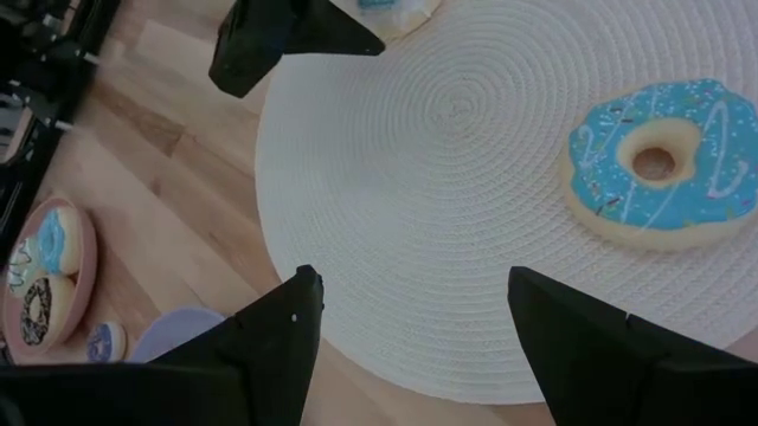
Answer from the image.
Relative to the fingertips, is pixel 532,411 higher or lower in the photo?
Pixel 532,411 is lower in the photo.

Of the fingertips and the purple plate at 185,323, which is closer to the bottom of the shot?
The purple plate at 185,323 is closer to the bottom edge than the fingertips.

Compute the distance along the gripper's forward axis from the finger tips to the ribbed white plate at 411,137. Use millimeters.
Roughly 176 mm ahead of the tips.

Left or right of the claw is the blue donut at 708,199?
Confirmed: right.

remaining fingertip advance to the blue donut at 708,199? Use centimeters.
Still 5.5 cm.

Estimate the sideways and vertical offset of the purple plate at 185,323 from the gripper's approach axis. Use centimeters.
It's 18.3 cm left and 15.3 cm down.

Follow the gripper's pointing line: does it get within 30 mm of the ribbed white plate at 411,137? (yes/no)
Yes.

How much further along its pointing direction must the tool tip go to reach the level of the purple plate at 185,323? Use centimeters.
Approximately 18.6 cm.

